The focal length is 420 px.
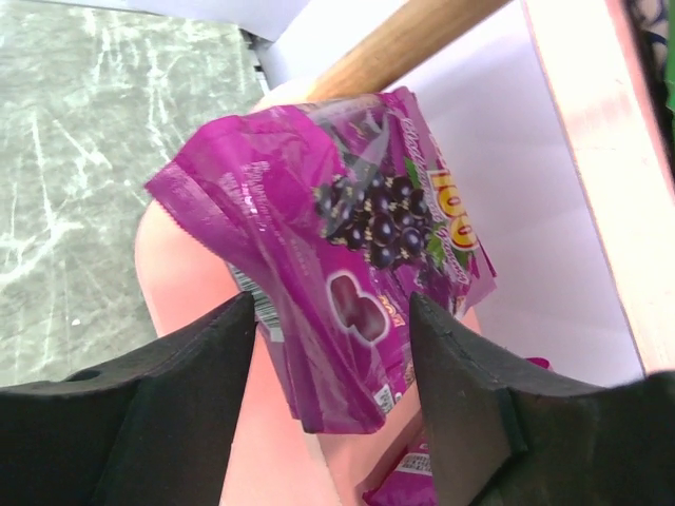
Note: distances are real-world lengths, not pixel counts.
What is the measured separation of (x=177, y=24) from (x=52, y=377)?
0.36 metres

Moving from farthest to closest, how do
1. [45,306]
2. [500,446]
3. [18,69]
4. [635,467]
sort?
[18,69] > [45,306] > [500,446] > [635,467]

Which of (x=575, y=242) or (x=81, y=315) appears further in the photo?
(x=575, y=242)

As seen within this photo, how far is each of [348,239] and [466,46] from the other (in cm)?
28.3

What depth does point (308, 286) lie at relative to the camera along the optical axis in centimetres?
15.6

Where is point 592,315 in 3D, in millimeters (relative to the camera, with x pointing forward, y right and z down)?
(364, 218, 57)

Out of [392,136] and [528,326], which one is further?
[528,326]

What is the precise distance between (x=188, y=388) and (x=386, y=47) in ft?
0.63

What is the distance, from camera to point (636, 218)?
0.321 ft

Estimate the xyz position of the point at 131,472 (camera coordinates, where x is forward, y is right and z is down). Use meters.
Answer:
(0.068, -0.035, 0.037)

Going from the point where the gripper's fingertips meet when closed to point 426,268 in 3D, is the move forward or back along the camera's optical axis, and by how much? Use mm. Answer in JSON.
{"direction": "forward", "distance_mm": 55}

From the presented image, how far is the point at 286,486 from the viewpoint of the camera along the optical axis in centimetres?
37.4

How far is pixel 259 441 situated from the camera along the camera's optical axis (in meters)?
0.37

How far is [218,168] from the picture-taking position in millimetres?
147

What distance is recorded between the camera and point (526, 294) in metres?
0.40

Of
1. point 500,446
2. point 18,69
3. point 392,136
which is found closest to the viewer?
point 500,446

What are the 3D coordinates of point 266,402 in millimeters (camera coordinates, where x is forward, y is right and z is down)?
(379, -73, 139)

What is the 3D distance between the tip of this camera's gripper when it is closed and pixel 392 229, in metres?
0.06

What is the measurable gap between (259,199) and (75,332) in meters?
0.26

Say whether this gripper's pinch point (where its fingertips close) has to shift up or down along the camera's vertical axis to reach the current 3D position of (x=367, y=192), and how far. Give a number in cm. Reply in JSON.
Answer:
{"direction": "up", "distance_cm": 4.4}

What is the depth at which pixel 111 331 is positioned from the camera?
1.101 feet

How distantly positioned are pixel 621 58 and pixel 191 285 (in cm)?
33.7

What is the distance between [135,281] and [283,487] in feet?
0.74

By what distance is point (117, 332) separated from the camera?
1.110 feet

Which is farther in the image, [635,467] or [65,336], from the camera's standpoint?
[65,336]

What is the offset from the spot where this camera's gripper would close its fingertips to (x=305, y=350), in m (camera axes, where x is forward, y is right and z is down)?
(0.011, -0.010, 0.020)

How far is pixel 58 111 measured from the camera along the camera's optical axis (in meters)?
0.34
